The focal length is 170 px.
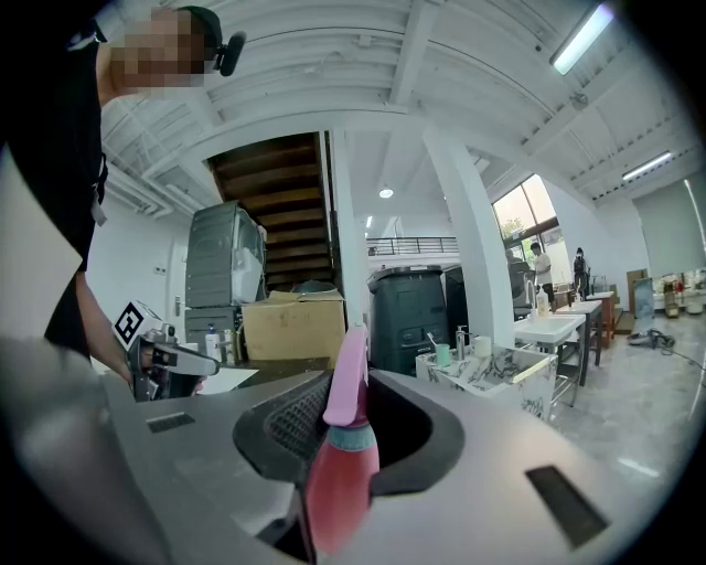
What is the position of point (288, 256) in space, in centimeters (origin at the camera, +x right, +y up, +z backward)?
(-95.5, 42.7, -233.5)

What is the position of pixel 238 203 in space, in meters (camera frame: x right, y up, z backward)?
(-0.929, 0.666, -1.114)

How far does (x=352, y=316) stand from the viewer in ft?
3.269

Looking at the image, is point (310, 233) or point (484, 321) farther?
point (310, 233)

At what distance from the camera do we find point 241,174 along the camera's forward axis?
150.7 cm

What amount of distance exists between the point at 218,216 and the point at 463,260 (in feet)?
6.236

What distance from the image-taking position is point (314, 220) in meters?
2.027

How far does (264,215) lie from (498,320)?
102.35 inches

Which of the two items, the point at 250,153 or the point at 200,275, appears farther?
the point at 250,153

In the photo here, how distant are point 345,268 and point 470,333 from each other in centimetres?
99.4

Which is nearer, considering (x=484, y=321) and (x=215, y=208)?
(x=484, y=321)

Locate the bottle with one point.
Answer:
(340, 473)

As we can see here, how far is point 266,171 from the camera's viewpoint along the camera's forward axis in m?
1.565

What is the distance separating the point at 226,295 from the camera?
3.309ft

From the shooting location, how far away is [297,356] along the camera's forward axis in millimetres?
758

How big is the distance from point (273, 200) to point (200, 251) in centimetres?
107.9

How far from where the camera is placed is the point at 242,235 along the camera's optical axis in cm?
116.6

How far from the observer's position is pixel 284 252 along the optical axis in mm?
2328
